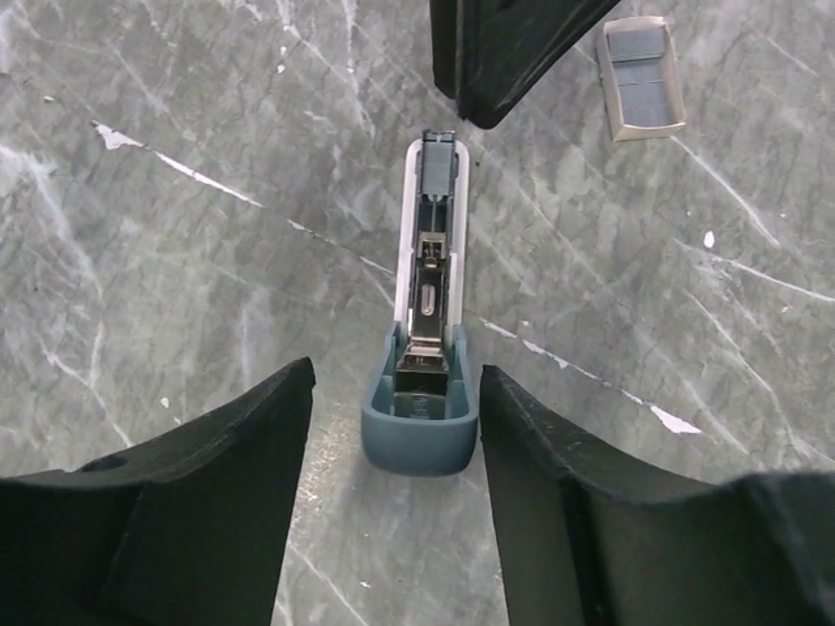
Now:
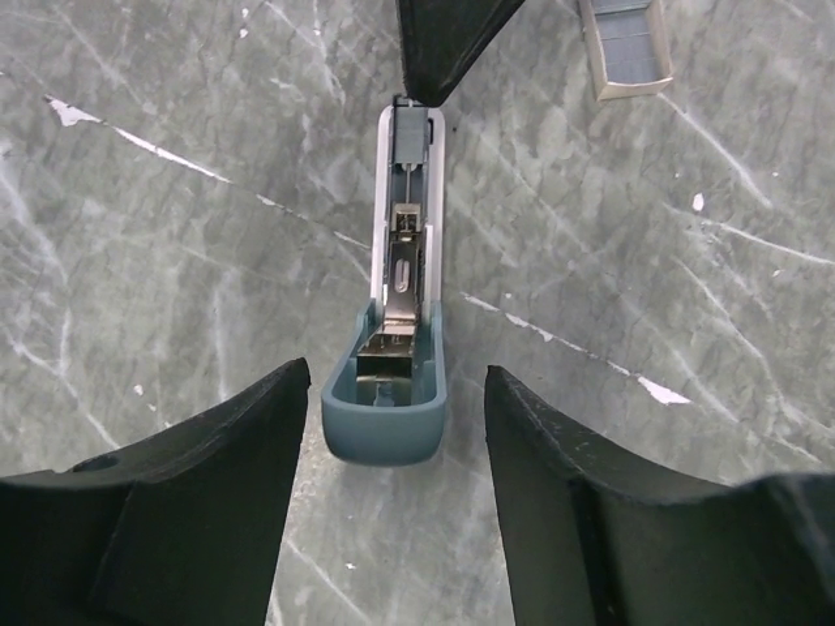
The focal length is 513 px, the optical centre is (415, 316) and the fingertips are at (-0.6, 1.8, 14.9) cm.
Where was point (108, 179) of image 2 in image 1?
[147, 200]
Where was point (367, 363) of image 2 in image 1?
[406, 378]
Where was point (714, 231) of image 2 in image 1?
[724, 267]
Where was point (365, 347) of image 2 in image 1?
[402, 364]
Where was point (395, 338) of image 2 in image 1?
[419, 359]
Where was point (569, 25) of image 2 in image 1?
[587, 71]
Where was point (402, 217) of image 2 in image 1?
[428, 244]
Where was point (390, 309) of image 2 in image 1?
[416, 332]
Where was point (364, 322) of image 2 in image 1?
[392, 343]
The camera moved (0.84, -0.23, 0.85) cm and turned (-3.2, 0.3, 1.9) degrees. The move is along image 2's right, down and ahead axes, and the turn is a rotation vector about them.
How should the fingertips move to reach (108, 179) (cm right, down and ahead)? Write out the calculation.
Match in image 1: (147, 200)
Lens distortion: small
Corrected for the turn = (147, 200) rotated by (3.2, -0.3, -1.9) degrees = (136, 178)
Parallax in x = 136 − 108 = 28 px
Pixels from centre = 136 − 415 = -279 px
Depth = (focal length × move right − pixels from centre × move ahead) / parallax = (513 × 0.84 − (-279) × 0.85) / 28 = (430.92 − (-237.15)) / 28 = 668.07 / 28 = 23.9 cm
Right of the camera ≈ -14.5 cm
Down from the camera ≈ -6.5 cm
From the fingertips = (right, down, depth) − fingertips = (-14.5, -6.5, 23.9) − (-0.6, 1.8, 14.9) = (-13.9, -8.3, 9.0) cm
Is that point where the fingertips would close? no
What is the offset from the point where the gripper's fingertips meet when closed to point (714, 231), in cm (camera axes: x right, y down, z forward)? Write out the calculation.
Match in image 1: (724, 267)
Lens distortion: small
Corrected for the turn = (724, 267) rotated by (3.2, -0.3, -1.9) degrees = (720, 228)
Parallax in x = 720 − 714 = 6 px, too small to triangulate
Estimated depth ≈ 22.7 cm
Right of the camera ≈ 13.4 cm
Down from the camera ≈ -3.8 cm
From the fingertips = (right, down, depth) − fingertips = (13.4, -3.8, 22.7) − (-0.6, 1.8, 14.9) = (14.0, -5.6, 7.8) cm
Is that point where the fingertips would close? no
